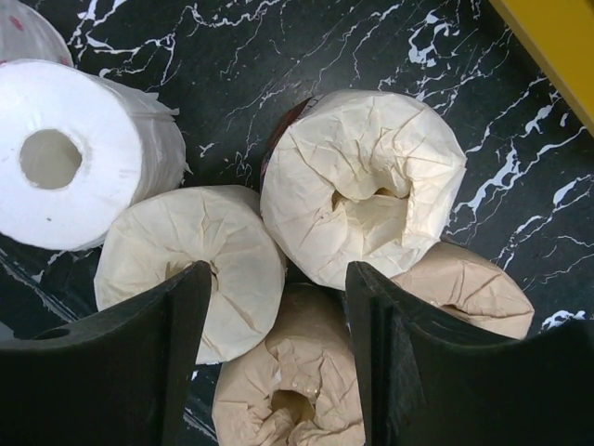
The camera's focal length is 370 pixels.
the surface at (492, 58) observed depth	30.4 cm
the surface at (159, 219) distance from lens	21.0 cm
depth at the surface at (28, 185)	21.5 cm
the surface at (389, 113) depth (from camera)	18.5 cm
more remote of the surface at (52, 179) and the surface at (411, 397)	the surface at (52, 179)
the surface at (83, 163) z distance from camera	21.3 cm
